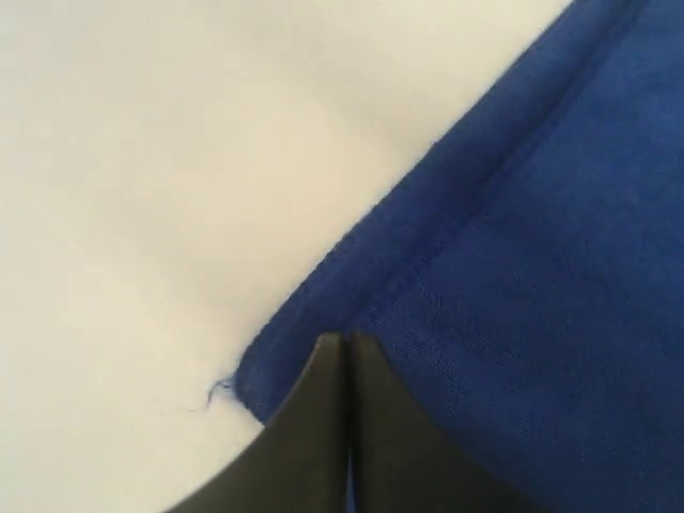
What is the distance between the camera and the stitched hem at pixel <481, 185> (mm)? A rough figure will do.
191
What is the distance between the camera and point <644, 305> (mm)? A rough figure will do.
170
What is the distance between the camera and point <440, 188> (mm)? A rough figure will do.
190
